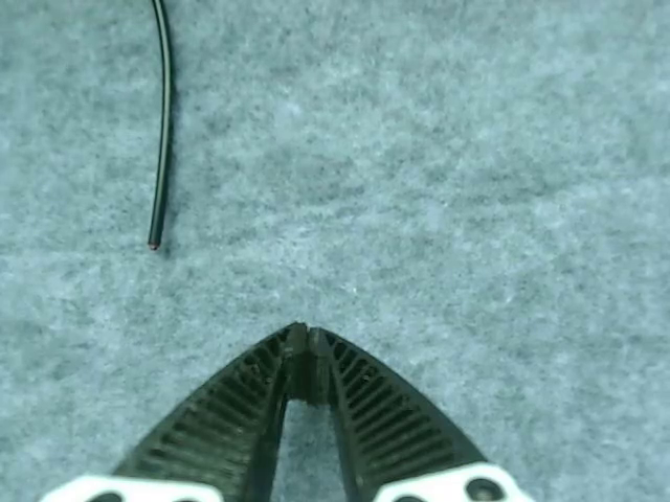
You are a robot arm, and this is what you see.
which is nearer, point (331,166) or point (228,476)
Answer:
point (228,476)
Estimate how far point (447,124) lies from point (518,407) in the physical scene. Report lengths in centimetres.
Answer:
7.8
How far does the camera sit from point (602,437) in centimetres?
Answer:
12.0
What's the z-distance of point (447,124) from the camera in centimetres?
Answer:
13.3
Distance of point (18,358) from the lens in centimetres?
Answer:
13.2
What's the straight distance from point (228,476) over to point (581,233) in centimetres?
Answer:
10.4
